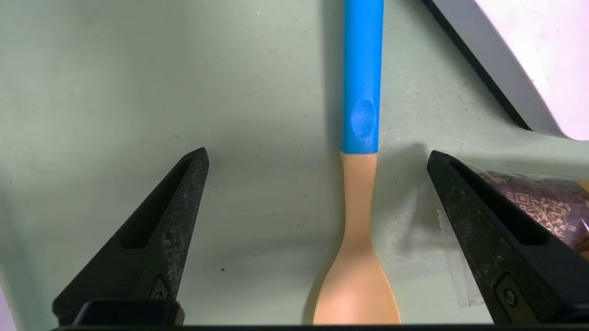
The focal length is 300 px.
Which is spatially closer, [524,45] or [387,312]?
[524,45]

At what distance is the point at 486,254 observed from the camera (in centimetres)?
8.4

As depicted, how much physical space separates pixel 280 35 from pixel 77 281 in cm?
10.7

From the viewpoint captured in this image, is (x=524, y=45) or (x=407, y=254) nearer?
(x=524, y=45)

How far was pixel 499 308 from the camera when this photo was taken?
77 millimetres

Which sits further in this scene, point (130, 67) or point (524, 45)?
point (130, 67)

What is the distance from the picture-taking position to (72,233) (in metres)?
0.13

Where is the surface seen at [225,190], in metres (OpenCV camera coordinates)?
(-0.030, 0.010, 0.131)

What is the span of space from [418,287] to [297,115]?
0.325 ft

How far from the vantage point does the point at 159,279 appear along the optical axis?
0.244ft

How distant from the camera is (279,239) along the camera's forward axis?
0.14 metres

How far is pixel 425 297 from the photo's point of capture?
141 millimetres

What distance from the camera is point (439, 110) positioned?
128 mm

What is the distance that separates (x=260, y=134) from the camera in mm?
128

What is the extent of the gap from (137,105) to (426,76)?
0.12 m

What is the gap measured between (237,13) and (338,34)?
1.67 inches

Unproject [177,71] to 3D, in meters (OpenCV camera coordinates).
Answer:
(-0.049, -0.040, 0.124)

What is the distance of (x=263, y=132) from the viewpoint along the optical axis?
5.04 inches

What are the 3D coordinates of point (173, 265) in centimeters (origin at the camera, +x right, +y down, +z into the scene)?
(-3.4, 2.8, 8.4)

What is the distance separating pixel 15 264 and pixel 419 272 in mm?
185
